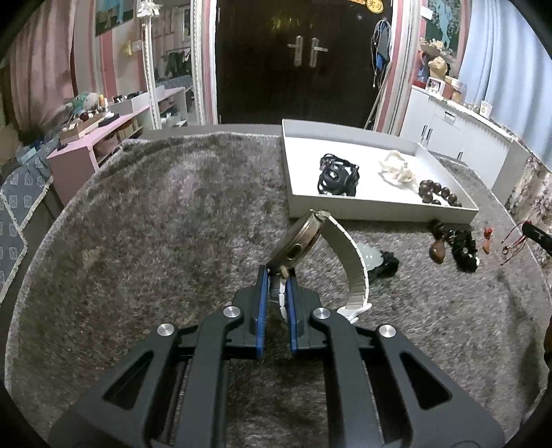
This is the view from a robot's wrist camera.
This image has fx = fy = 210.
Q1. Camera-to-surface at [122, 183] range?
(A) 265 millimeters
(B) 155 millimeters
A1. A

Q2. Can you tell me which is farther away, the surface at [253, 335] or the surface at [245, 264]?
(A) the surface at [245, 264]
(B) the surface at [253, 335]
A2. A

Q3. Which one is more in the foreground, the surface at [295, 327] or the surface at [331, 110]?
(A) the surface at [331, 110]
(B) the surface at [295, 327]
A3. B

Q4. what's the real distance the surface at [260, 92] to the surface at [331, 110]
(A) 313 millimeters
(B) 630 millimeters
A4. B

